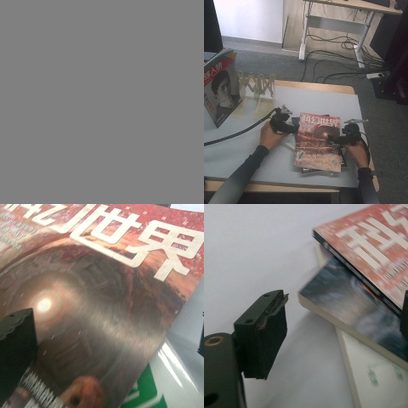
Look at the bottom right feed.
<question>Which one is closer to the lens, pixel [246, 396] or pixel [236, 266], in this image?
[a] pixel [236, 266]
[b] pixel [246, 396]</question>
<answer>[b] pixel [246, 396]</answer>
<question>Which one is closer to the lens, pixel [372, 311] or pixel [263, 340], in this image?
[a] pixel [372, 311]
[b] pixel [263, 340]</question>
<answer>[b] pixel [263, 340]</answer>
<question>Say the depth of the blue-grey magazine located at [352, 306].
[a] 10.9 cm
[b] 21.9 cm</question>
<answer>[a] 10.9 cm</answer>
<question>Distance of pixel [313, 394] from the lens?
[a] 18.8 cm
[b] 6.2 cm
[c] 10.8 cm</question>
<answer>[c] 10.8 cm</answer>
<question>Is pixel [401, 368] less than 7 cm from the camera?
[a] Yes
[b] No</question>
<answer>[b] No</answer>
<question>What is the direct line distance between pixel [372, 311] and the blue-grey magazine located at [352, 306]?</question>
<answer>1.3 cm</answer>
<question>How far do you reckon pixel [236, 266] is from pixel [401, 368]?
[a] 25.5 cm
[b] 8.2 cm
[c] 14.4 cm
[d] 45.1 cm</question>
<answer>[c] 14.4 cm</answer>
